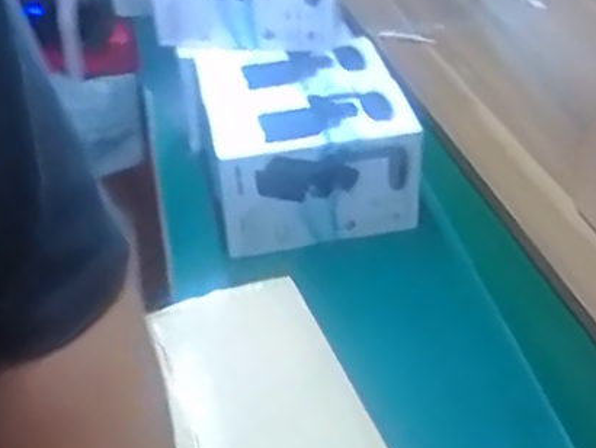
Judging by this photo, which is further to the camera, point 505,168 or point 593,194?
point 505,168

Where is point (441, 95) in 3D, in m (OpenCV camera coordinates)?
(0.204, -0.183, 1.180)

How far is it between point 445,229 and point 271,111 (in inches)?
9.91

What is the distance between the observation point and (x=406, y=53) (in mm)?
1263

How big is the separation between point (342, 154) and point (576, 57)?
0.549 m

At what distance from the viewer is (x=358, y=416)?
618mm

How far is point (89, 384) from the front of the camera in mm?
364

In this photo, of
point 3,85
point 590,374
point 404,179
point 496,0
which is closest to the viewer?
point 3,85

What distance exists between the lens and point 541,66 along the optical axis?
49.89 inches

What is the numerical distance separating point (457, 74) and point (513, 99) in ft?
0.352

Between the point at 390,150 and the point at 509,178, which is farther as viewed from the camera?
the point at 509,178

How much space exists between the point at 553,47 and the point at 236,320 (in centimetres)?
83.9

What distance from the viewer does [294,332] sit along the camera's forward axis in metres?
0.685

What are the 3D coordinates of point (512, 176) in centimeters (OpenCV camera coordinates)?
(26.7, -5.9, 102.9)

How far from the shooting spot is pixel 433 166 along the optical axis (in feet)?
3.531

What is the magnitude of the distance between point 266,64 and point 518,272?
0.387 metres

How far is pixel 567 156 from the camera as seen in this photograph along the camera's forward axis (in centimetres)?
98.1

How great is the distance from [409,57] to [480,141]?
9.19 inches

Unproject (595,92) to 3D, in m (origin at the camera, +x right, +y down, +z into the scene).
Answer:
(0.417, -0.184, 1.148)

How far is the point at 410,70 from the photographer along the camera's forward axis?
122.5 cm

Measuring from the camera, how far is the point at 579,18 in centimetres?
134.2

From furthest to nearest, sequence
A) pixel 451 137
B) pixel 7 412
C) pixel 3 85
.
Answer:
pixel 451 137
pixel 7 412
pixel 3 85

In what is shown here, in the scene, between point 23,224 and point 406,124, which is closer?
point 23,224
